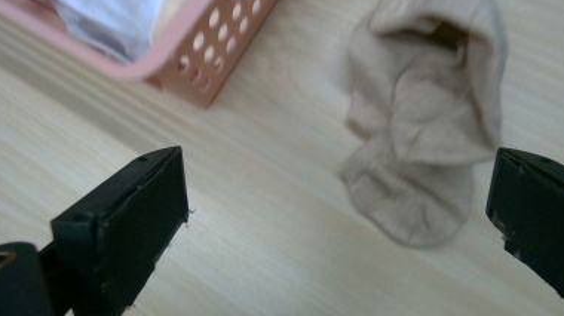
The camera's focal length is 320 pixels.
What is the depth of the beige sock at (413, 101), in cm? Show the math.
Real span: about 9.0 cm
Opposite edges: (351, 99), (498, 105)
Span in pixels = sqrt((498 - 351)^2 + (105 - 99)^2) = 147 px
Distance = focal length * real span / span in pixels = 320 * 9.0 / 147 = 19.6 cm
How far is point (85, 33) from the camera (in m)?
0.212
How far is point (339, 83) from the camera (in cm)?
21.2
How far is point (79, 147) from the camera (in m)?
0.222
